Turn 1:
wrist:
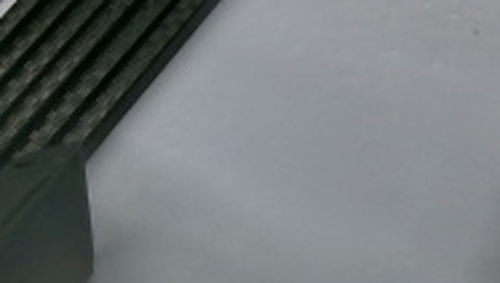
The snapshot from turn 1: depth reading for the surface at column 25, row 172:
0.078 metres
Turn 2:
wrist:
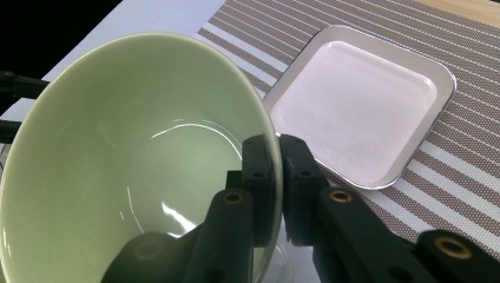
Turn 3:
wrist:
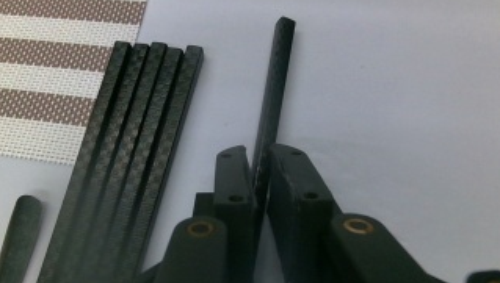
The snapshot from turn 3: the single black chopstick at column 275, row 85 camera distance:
0.123 metres
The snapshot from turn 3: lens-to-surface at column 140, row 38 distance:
0.133 metres
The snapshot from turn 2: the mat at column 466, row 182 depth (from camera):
0.226 metres
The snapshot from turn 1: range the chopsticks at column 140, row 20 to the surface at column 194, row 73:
0.016 metres
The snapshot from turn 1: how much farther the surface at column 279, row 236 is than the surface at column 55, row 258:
0.027 metres
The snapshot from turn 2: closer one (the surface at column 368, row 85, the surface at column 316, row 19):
the surface at column 368, row 85
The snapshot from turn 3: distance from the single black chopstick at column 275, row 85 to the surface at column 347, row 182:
0.042 metres
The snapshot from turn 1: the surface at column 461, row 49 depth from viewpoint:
0.122 metres
